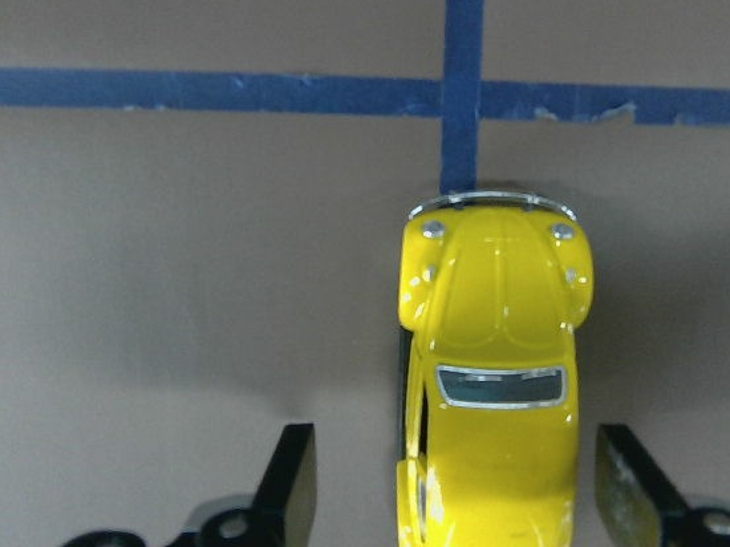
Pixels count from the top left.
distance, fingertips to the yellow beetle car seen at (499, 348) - 0.036 m
